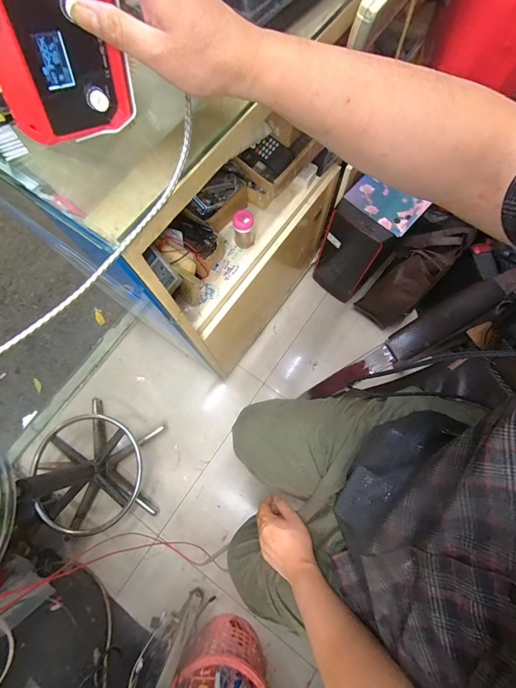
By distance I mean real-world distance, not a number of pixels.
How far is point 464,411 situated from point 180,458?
89.5 centimetres

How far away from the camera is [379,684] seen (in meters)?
0.325

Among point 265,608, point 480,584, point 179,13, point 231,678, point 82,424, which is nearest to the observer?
point 179,13

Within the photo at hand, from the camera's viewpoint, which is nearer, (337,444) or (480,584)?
(480,584)

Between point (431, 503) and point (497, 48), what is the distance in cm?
94.7

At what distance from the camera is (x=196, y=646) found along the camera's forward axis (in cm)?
87.4

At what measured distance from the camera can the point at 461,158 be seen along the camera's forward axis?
0.894 feet

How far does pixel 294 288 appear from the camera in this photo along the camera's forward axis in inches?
48.47

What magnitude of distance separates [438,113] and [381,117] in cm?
4.5

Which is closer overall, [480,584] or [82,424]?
[480,584]

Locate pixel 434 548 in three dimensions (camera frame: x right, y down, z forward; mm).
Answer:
(175, 202, 304)

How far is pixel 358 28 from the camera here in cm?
43.7

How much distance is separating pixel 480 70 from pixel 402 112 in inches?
30.42

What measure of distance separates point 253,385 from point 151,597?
747mm

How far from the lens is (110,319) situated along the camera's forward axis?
1.390 metres

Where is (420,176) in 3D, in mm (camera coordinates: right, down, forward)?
(158, -163, 299)

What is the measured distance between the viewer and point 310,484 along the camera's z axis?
0.530 m

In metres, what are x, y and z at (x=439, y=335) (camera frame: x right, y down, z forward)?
(0.277, -0.014, 0.469)

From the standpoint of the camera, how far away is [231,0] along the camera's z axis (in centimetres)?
35.6

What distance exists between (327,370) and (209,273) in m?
0.688

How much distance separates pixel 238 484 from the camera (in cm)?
107.6

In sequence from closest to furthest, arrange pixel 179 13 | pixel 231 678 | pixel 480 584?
pixel 179 13 < pixel 480 584 < pixel 231 678

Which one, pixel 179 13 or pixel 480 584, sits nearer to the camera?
pixel 179 13
